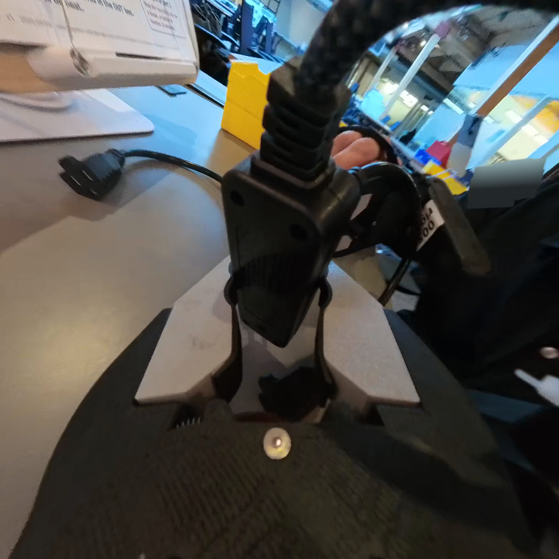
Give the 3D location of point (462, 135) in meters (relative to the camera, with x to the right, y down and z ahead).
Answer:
(1.710, -1.343, 2.188)

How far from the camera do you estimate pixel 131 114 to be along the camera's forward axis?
32.3 cm

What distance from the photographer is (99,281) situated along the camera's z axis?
163mm

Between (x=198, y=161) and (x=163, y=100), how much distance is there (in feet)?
0.624

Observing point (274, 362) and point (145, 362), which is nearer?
point (145, 362)

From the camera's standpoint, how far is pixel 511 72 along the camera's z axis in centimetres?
300.0

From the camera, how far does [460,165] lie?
7.268 feet

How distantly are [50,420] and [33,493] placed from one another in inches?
1.06

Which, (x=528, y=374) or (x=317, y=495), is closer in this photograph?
(x=317, y=495)

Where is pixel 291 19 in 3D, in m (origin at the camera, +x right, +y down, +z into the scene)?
(0.263, -5.529, 4.979)

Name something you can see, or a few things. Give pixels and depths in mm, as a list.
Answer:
- black power strip (278, 242): 78 mm
- loose black plug (90, 178): 190 mm
- grey table (75, 287): 153 mm
- stand (106, 36): 182 mm
- yellow box (245, 100): 414 mm

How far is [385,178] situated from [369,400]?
171 mm

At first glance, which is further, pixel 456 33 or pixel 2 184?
pixel 456 33

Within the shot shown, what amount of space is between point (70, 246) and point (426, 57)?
24.359 ft

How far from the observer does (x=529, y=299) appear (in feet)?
0.914

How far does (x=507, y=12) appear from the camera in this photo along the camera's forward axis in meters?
3.941

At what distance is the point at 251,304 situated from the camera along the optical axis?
12.3 cm

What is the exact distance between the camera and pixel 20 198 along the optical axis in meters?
0.175
